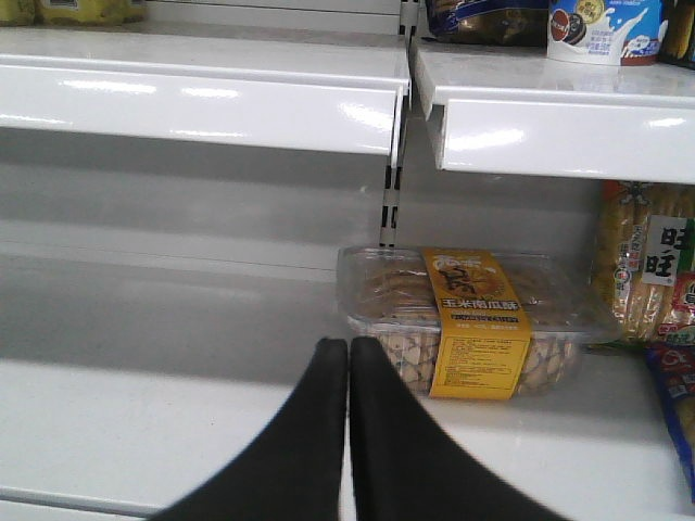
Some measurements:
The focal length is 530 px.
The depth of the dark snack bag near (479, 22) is 43.7cm.
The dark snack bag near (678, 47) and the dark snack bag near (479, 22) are 15.2cm apart.
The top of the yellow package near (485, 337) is 9.5cm above the shelf.
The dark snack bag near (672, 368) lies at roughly 50.0cm from the camera.
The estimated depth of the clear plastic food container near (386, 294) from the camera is 48.5cm.
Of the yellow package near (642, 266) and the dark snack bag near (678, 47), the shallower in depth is the dark snack bag.
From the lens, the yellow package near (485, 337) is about 43.5cm away.
